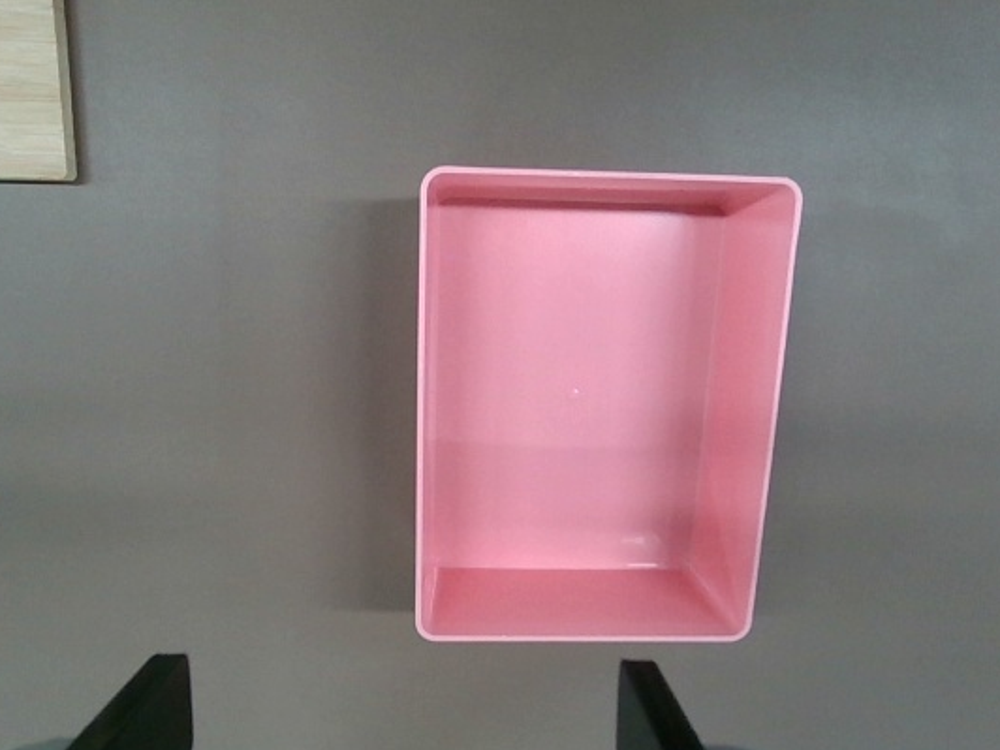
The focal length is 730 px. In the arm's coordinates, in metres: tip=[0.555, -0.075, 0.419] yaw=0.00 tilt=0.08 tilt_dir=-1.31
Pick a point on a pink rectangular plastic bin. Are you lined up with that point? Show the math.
Pink rectangular plastic bin: pixel (608, 311)
Going straight down, the gripper lands at: (428, 405)
Offset right in the picture ≈ 0.140 m
Offset up in the picture ≈ 0.056 m
Picture right, in the arm's axes = (cos(yaw), sin(yaw)) = (cos(0.00), sin(0.00)) = (1.000, 0.000)
Picture up, in the arm's axes = (-sin(yaw), cos(yaw)) = (0.000, 1.000)
Move = offset right × picture right + offset up × picture up = 0.140 × (1.000, 0.000) + 0.056 × (0.000, 1.000) = (0.140, 0.056) m
Goal = tip + move = (0.555, -0.075) + (0.140, 0.056) = (0.695, -0.019) m
Distance to move = √(0.140² + 0.056²) = 0.151 m
Lined up (within 0.02 m)? 0.151 ≥ 0.02, so no
